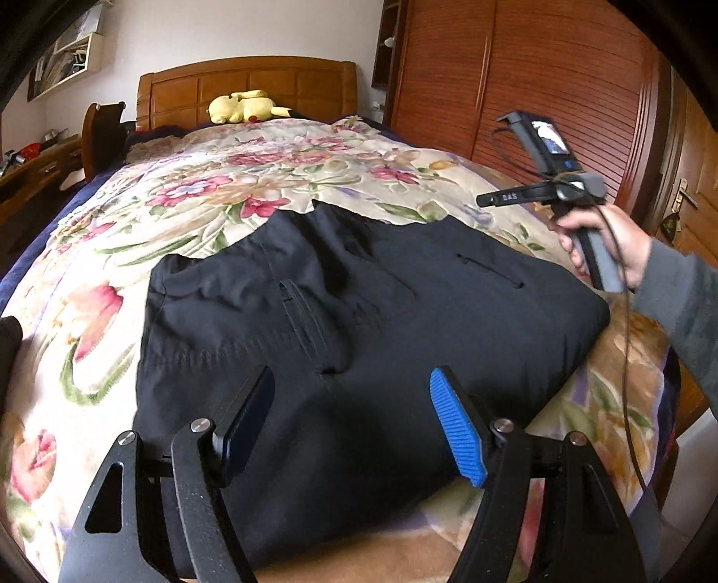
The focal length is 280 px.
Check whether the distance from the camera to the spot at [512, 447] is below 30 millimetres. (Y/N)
N
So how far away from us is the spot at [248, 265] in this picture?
The depth is 26.0 centimetres.
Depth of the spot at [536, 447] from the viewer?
It's about 6.6 centimetres away.
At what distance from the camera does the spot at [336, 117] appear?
The camera is 153.1 centimetres from the spot at [336, 117].
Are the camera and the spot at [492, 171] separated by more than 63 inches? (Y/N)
N
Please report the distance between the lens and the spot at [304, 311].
22.1 centimetres.
